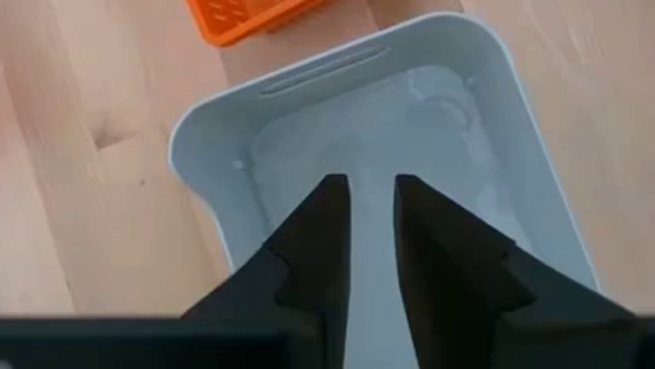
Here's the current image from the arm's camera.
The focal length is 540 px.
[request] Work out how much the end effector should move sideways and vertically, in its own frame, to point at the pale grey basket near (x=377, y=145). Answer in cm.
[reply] 1.5 cm right / 6.3 cm down
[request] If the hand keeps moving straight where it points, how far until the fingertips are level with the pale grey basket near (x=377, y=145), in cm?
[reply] 17.0 cm
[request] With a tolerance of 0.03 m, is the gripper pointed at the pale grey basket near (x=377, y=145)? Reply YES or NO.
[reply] NO
